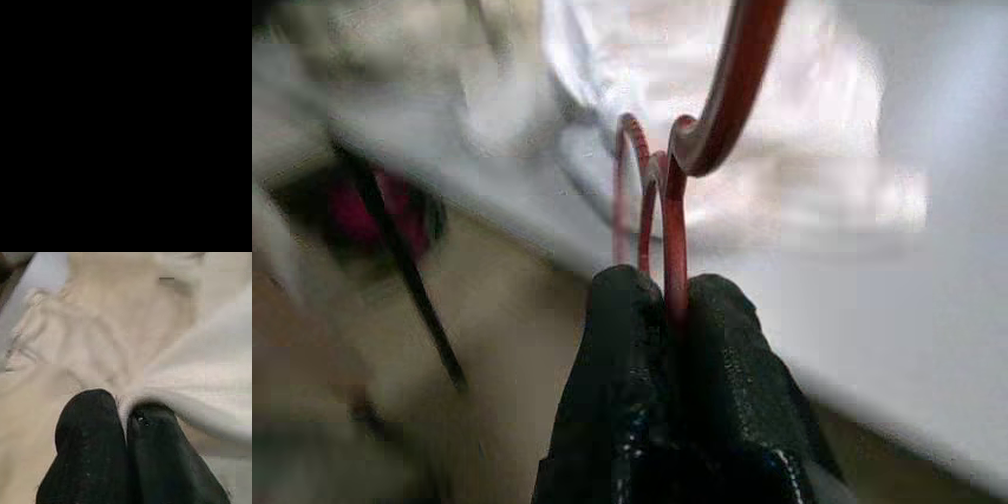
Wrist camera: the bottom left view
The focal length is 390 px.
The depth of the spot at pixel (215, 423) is 84 mm.
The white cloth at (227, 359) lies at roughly 95 mm from the camera.
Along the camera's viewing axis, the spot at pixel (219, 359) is 95 mm out.
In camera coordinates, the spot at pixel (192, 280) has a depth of 268 mm.
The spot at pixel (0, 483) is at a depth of 282 mm.
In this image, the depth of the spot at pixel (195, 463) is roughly 68 mm.
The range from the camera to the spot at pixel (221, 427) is 83 mm.
